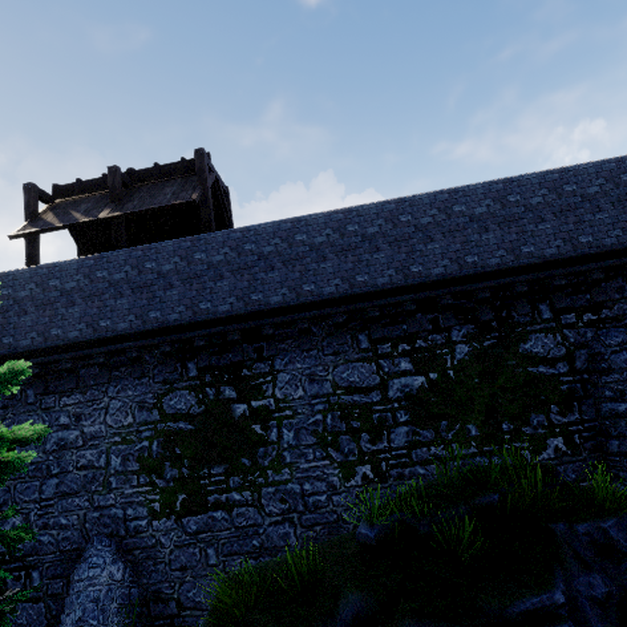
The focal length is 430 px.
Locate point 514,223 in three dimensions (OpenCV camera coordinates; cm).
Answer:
(549, -246, 1169)

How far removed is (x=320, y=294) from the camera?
1183 centimetres

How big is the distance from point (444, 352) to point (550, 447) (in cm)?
353

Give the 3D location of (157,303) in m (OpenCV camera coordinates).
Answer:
(-4.52, -0.30, 12.18)

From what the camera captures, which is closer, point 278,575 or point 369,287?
point 278,575

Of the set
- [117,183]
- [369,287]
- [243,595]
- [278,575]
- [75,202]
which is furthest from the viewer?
[75,202]

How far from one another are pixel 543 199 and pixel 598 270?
2.35 metres

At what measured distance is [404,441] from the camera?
1152 centimetres

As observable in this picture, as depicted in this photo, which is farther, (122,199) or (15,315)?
(122,199)

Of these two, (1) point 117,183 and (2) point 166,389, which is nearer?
(2) point 166,389

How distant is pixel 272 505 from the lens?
1155cm

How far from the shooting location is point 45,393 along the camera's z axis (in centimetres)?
1255

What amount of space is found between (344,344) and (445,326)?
281 centimetres

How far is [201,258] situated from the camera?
12.3 metres

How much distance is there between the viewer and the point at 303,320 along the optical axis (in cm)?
1187

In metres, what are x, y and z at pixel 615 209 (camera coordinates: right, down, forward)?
(8.11, -2.81, 11.53)

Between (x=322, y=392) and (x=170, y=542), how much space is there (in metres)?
5.76

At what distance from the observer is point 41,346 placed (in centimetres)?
1221

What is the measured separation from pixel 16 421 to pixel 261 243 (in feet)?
29.4

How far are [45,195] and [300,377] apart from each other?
11.3 metres

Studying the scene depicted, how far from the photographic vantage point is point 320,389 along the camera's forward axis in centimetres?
1192

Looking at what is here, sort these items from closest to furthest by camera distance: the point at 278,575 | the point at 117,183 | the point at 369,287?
the point at 278,575 → the point at 369,287 → the point at 117,183

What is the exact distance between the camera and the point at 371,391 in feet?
38.7
